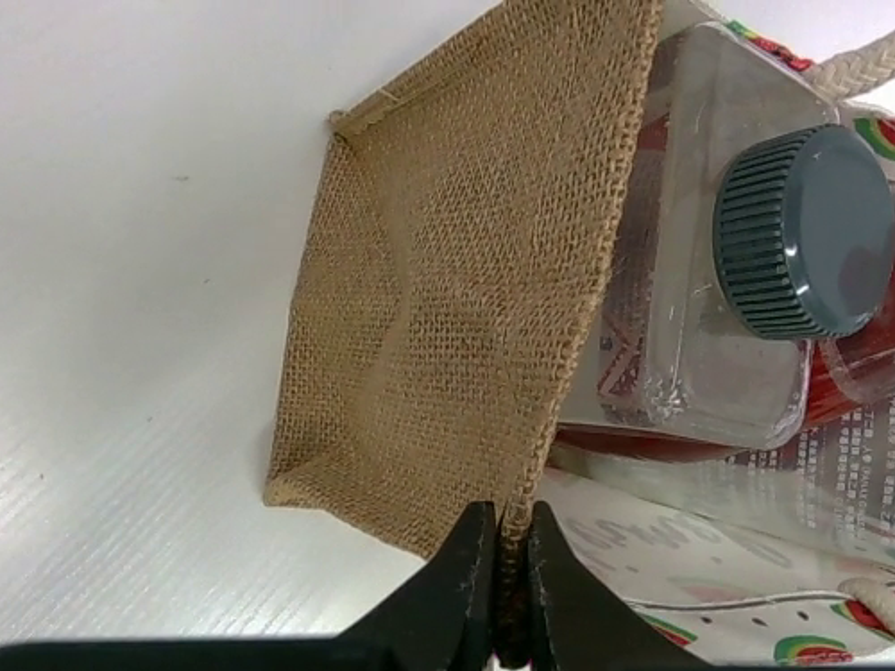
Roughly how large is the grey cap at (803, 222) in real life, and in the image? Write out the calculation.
Physical size ≈ 3.4 cm
Opposite edges: (803, 129), (803, 339)
Apparent size = 339 - 129 = 210 px
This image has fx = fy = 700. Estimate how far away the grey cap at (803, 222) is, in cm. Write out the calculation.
Distance = focal length * physical size / apparent size = 700 * 3.4 / 210 = 11.3 cm
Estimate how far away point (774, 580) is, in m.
0.213
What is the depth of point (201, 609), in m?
0.232
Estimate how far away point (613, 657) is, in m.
0.073
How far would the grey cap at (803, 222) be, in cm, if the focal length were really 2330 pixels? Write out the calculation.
Distance = focal length * physical size / apparent size = 2330 * 3.4 / 210 = 37.7 cm
